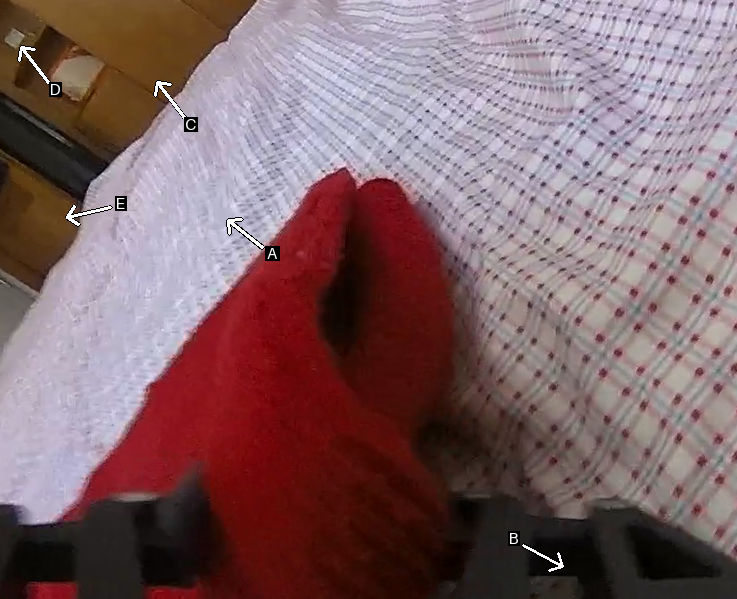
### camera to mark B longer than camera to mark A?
no

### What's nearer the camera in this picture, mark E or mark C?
mark C

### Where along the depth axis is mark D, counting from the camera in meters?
2.58 m

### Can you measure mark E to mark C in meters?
0.91 m

